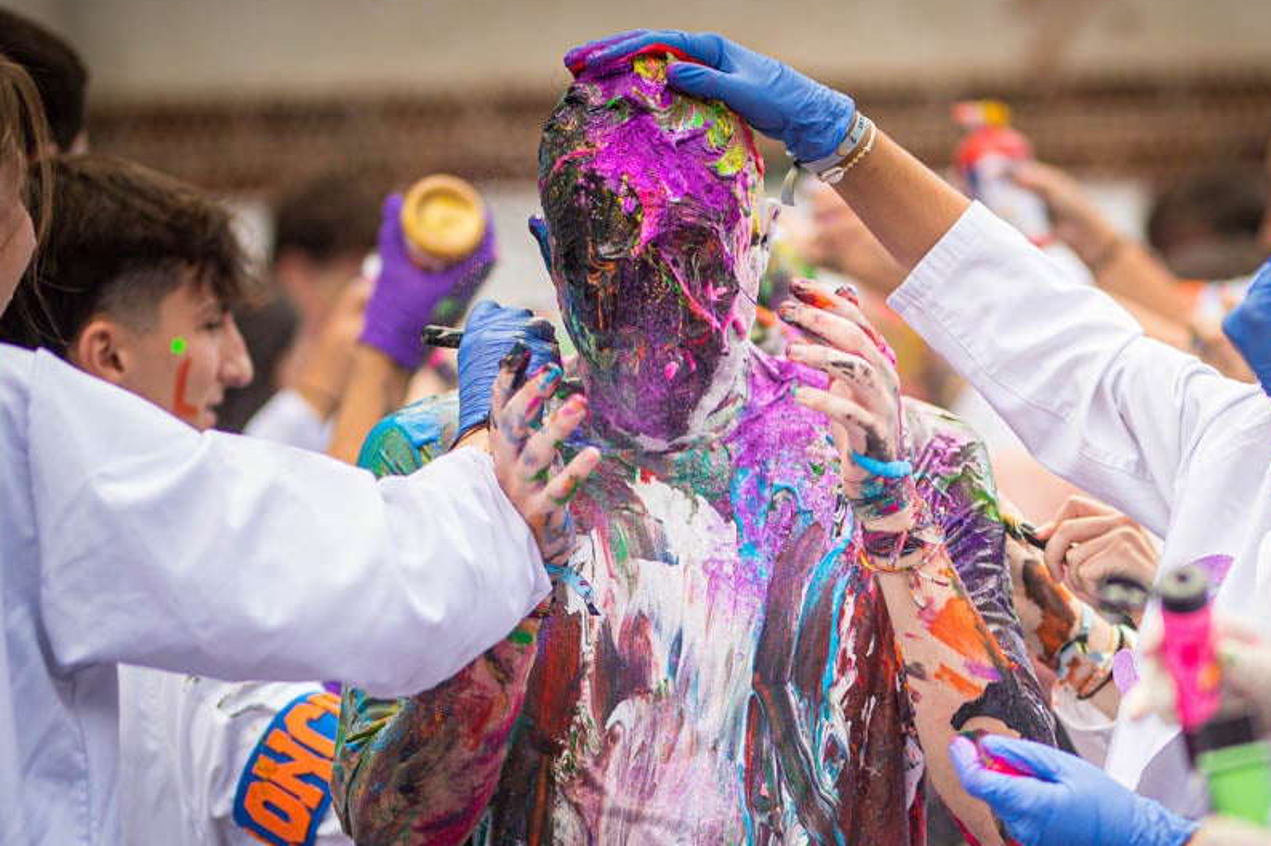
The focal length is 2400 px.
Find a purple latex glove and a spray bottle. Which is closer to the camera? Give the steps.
Purple latex glove: at (418, 290), depth ≈ 262.5 cm
Spray bottle: at (1202, 706), depth ≈ 157.4 cm
Compare the depths: 157.4 < 262.5
Closer: spray bottle
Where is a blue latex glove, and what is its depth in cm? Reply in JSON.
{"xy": [743, 88], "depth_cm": 192.8}
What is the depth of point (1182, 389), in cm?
211.6
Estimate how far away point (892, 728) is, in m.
1.974
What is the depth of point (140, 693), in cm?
224.3
